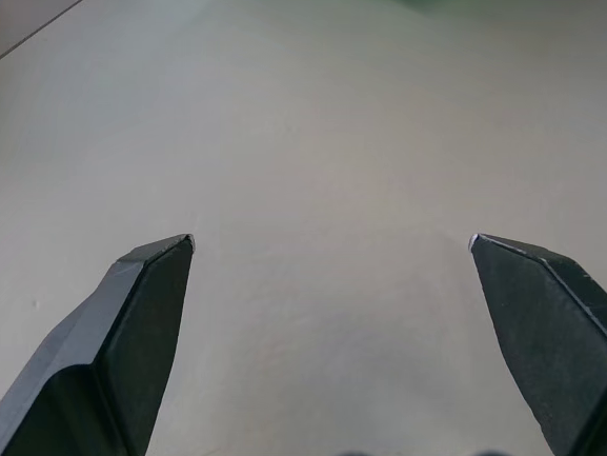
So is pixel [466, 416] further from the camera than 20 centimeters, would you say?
no
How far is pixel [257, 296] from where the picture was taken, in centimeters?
Somewhere near 11.7 centimeters.
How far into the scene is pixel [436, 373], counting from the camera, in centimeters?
It's 10.3 centimeters away.
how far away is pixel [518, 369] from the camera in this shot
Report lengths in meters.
About 0.082 meters from the camera.
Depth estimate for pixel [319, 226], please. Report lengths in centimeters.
About 12.7 centimeters from the camera.
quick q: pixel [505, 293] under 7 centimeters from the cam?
no
